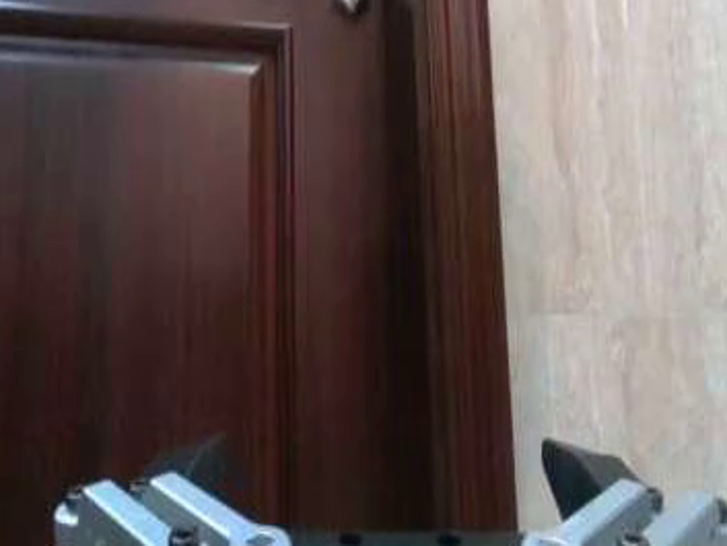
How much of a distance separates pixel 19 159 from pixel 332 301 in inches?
13.70

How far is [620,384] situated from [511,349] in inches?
4.86

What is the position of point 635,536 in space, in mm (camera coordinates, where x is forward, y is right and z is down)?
(133, 53, 38)

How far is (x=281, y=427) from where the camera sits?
72.2cm

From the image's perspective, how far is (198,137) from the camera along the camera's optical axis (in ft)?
2.413

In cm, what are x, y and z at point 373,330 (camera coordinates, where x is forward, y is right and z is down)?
(75.5, 1.2, 4.7)

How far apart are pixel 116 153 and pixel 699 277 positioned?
0.642m

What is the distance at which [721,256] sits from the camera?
75.1 cm

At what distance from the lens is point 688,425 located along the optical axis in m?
0.716

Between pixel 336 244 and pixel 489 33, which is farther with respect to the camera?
pixel 336 244

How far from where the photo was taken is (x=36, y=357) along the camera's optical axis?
67.4 centimetres

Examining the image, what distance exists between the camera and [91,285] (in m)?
0.693

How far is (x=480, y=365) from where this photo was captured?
25.59 inches

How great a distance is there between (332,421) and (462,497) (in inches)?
6.47

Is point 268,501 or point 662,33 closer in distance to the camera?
point 268,501

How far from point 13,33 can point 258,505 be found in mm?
457

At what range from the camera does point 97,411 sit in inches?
26.89

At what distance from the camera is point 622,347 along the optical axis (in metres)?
0.710

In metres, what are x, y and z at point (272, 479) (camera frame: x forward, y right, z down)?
(0.715, -0.095, 0.162)

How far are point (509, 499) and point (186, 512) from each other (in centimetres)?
53.7

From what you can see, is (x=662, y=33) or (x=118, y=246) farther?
(x=662, y=33)
